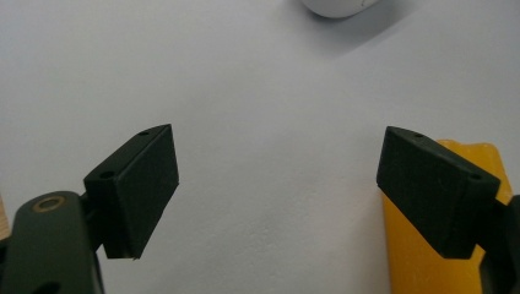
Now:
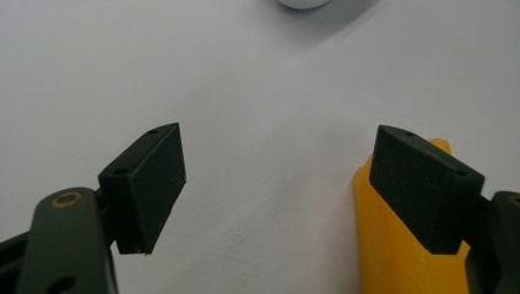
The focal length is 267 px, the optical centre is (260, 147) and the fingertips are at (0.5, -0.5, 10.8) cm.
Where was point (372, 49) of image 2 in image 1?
[398, 60]
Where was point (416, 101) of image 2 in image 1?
[441, 112]
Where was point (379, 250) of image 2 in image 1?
[418, 253]
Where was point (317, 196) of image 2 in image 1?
[345, 199]
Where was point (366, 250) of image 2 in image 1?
[400, 254]
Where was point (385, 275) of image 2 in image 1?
[429, 278]
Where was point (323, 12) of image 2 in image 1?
[352, 22]
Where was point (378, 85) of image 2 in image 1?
[403, 94]
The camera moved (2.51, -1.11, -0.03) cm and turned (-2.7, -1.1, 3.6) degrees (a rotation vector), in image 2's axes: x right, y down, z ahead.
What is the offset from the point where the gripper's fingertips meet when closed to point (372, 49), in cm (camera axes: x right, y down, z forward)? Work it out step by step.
Match in image 1: (398, 60)
Lens distortion: small
Without the rotation = (398, 60) rotated by (2.7, 1.1, -3.6) degrees = (401, 36)
Disparity in x = 401 - 372 = 29 px
Pixels from centre = 401 - 260 = 141 px
Depth = (focal length * move right - pixels from centre * move ahead) / disparity = (267 * 2.51 - 141 * (-0.03)) / 29 = (670.17 - (-4.23)) / 29 = 674.4 / 29 = 23.3 cm
Right of the camera = (x - centre x) * depth / focal length = (372 - 260) * 23.3 / 267 = 9.8 cm
Down from the camera = (y - centre y) * depth / focal length = (49 - 147) * 23.3 / 267 = -8.6 cm
Offset = (right, down, depth) - fingertips = (9.8, -8.6, 23.3) - (0.5, -0.5, 10.8) = (9.3, -8.1, 12.5) cm
Is that point where the fingertips would close? no
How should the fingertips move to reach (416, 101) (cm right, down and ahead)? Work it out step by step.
Match in image 1: (441, 112)
Lens distortion: small
Without the rotation = (441, 112) rotated by (2.7, 1.1, -3.6) degrees = (447, 87)
Disparity in x = 447 - 416 = 31 px
Pixels from centre = 447 - 260 = 187 px
Depth = (focal length * move right - pixels from centre * move ahead) / disparity = (267 * 2.51 - 187 * (-0.03)) / 31 = (670.17 - (-5.61)) / 31 = 675.78 / 31 = 21.8 cm
Right of the camera: about 12.9 cm
Down from the camera: about -3.8 cm
Offset = (right, down, depth) - fingertips = (12.9, -3.8, 21.8) - (0.5, -0.5, 10.8) = (12.4, -3.3, 11.0) cm
Is that point where the fingertips would close? no
